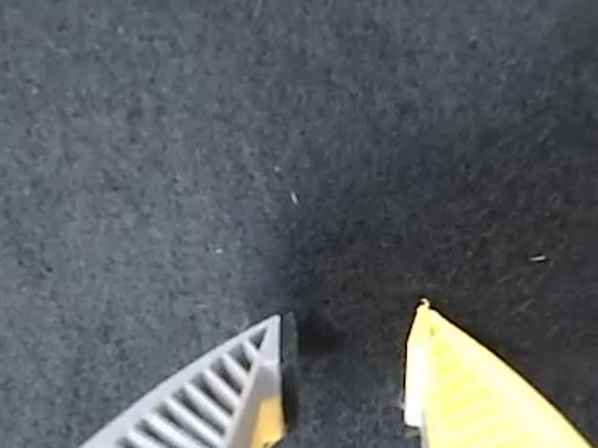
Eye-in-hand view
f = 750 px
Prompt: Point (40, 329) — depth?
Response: It's 13.3 cm away.

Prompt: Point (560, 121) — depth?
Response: It's 11.0 cm away.

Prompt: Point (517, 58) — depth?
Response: It's 10.8 cm away.

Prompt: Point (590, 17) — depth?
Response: It's 10.5 cm away.

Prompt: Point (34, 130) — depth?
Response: It's 12.2 cm away.

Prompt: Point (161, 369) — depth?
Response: It's 13.1 cm away.

